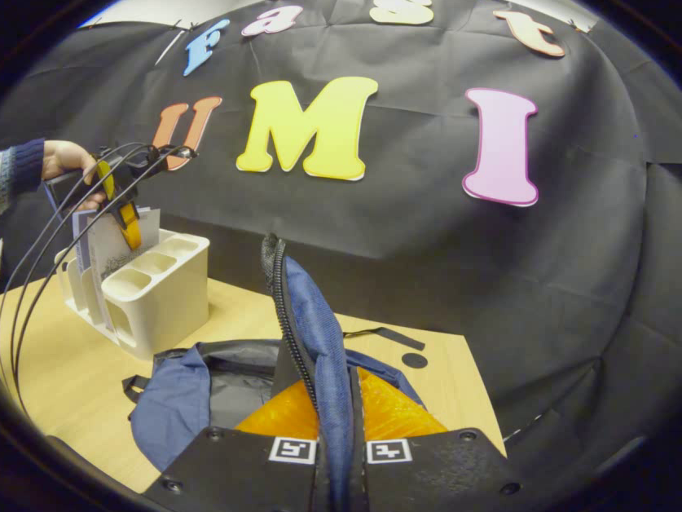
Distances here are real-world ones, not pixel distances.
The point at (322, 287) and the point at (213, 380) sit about 36.3 centimetres from each other.
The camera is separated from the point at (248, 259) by 67.2 centimetres.
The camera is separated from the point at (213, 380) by 31.9 centimetres.
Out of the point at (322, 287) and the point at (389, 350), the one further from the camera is the point at (322, 287).
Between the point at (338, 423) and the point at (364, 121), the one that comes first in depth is the point at (338, 423).
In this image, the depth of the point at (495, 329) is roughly 53.3 centimetres.
